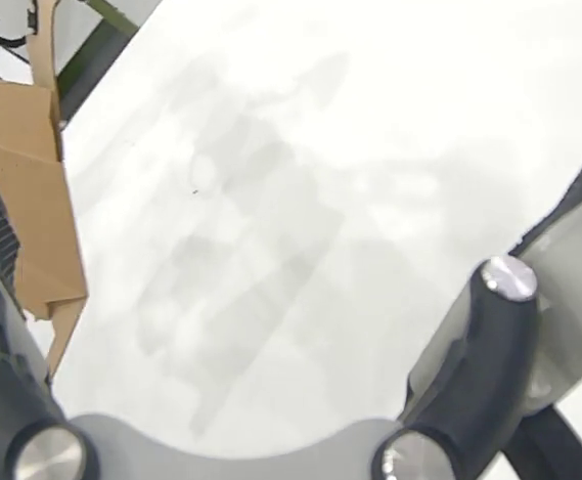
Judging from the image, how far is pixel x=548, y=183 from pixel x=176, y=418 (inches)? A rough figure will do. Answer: roughly 12in
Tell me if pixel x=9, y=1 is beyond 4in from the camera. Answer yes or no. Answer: Yes
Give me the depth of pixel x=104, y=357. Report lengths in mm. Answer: Roughly 477mm.
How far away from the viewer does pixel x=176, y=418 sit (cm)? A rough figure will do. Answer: It's about 39cm away.
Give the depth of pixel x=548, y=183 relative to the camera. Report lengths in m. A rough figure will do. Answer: It's roughly 0.27m from the lens.
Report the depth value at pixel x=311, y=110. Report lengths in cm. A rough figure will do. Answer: The depth is 41cm.
